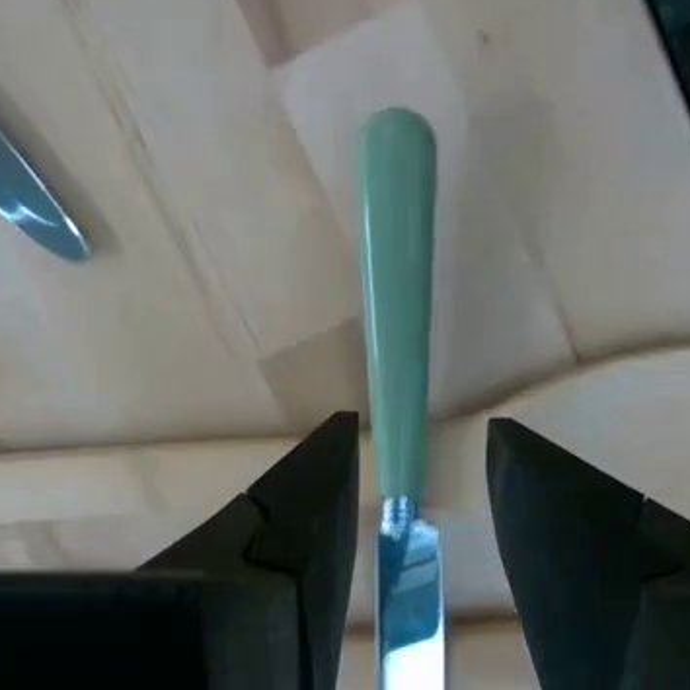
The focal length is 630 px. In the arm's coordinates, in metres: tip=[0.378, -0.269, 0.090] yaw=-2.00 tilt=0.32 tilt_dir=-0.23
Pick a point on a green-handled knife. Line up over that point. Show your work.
Green-handled knife: at (396, 320)
Spot straight below the gripper: (416, 410)
Gap right in the image ≈ -0.005 m
Gap up in the image ≈ 0.023 m
Image right, in the arm's axes = (cos(yaw), sin(yaw)) = (cos(-2.00), sin(-2.00)) = (-0.416, -0.909)
Image up, in the arm's axes = (-sin(yaw), cos(yaw)) = (0.909, -0.416)
Move = gap right × image right + gap up × image up = -0.005 × (-0.416, -0.909) + 0.023 × (0.909, -0.416) = (0.023, -0.005) m
Goal = tip + move = (0.378, -0.269) + (0.023, -0.005) = (0.401, -0.274) m
Distance to move = √(0.023² + (-0.005)²) = 0.024 m
Lined up before moving (within 0.02 m)? 0.024 ≥ 0.02, so no
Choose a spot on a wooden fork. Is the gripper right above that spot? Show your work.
Wooden fork: at (671, 427)
Spot straight below the gripper: (416, 410)
Gap right in the image ≈ 0.071 m
Gap up in the image ≈ -0.006 m
Image right, in the arm's axes = (cos(yaw), sin(yaw)) = (cos(-2.00), sin(-2.00)) = (-0.416, -0.909)
Image up, in the arm's axes = (-sin(yaw), cos(yaw)) = (0.909, -0.416)
Move = gap right × image right + gap up × image up = 0.071 × (-0.416, -0.909) + (-0.006) × (0.909, -0.416) = (-0.035, -0.062) m
Goal = tip + move = (0.378, -0.269) + (-0.035, -0.062) = (0.343, -0.331) m
Distance to move = √((-0.035)² + (-0.062)²) = 0.071 m
Lined up (within 0.02 m)? 0.071 ≥ 0.02, so no
